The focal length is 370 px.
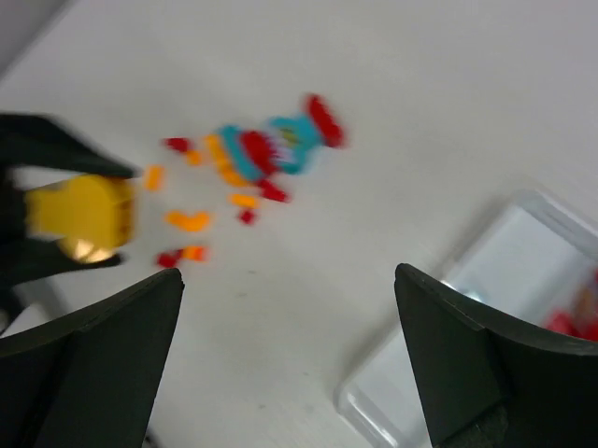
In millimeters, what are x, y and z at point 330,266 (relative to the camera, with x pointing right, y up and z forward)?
(32, -43, 398)

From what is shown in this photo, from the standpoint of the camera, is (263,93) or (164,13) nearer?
(263,93)

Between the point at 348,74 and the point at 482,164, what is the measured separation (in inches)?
7.23

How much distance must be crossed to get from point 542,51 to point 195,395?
0.525 m

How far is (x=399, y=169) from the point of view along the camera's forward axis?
398mm

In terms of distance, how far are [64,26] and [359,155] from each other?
1.666 ft

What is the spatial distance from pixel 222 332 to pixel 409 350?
1.043 feet

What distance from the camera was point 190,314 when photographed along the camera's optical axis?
0.428 meters

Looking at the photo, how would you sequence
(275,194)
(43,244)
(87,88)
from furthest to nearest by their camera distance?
(87,88) > (275,194) > (43,244)

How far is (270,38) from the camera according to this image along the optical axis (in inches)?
18.42

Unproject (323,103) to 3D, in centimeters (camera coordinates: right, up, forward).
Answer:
(2.5, 13.5, 40.4)

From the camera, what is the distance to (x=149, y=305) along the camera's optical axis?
118 mm

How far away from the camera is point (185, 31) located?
0.503 m

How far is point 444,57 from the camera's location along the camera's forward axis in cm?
40.8

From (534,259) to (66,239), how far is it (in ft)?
1.301

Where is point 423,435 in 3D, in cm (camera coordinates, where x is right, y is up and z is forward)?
(11.4, -19.5, 34.0)

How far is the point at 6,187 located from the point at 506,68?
467 millimetres

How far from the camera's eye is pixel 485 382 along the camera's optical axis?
0.254 feet

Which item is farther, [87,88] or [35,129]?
[87,88]

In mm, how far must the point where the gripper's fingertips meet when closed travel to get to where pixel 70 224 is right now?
185

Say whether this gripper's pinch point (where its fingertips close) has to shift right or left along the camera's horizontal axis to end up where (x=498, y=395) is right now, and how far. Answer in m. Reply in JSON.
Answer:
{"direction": "right", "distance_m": 0.044}

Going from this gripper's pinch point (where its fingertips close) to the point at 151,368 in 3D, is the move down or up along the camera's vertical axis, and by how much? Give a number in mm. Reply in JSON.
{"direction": "down", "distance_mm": 27}

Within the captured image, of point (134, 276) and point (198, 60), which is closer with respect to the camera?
point (134, 276)

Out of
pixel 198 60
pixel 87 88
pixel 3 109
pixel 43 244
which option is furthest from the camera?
pixel 3 109

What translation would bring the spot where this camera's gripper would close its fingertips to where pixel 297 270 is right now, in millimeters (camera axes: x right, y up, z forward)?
(2, -28, 257)

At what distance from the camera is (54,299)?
0.480m

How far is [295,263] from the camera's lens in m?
0.408
